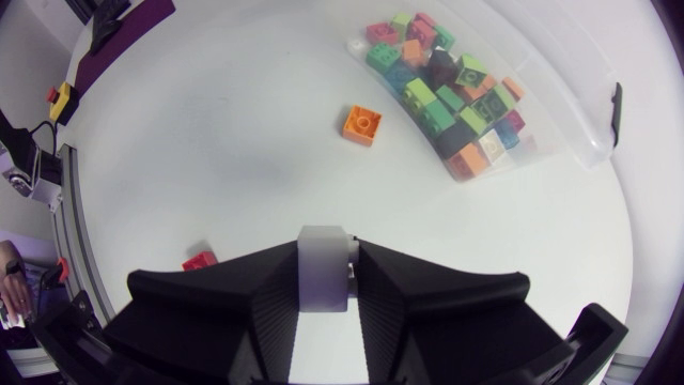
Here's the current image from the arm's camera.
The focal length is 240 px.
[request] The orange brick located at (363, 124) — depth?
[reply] Around 24.6 centimeters
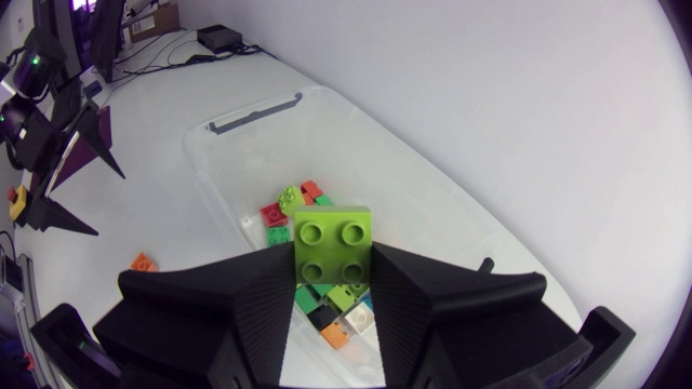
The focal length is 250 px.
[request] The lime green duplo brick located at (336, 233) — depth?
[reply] Around 9.9 centimeters
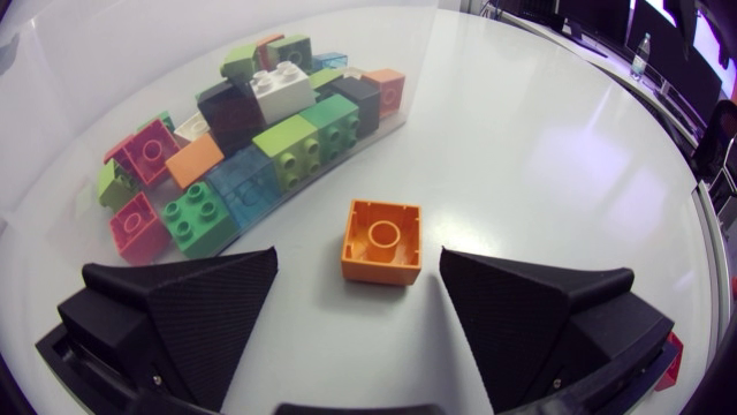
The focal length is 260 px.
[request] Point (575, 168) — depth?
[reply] Around 16.7 centimeters
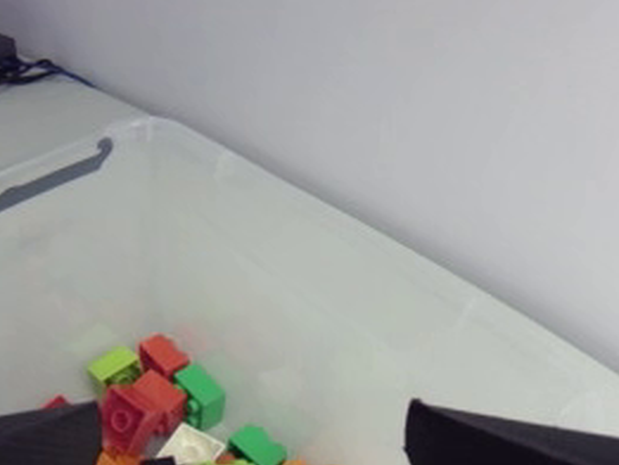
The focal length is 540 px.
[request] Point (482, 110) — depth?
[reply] Around 43.8 centimeters
